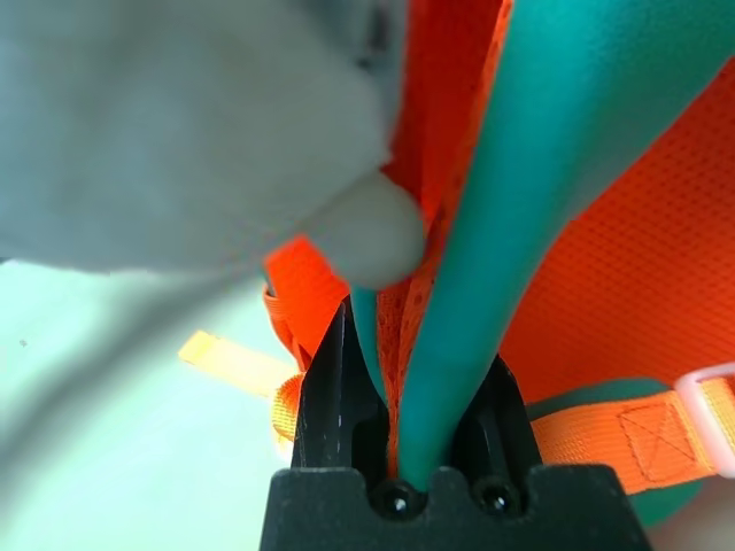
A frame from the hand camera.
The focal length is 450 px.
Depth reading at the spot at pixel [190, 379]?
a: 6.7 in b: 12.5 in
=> b: 12.5 in
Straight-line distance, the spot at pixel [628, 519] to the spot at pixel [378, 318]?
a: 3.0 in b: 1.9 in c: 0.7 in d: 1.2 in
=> b: 1.9 in
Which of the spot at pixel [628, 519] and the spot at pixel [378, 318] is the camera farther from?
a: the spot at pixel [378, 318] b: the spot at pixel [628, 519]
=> a: the spot at pixel [378, 318]
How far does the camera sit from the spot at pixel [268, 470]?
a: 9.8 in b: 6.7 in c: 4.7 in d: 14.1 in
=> a: 9.8 in
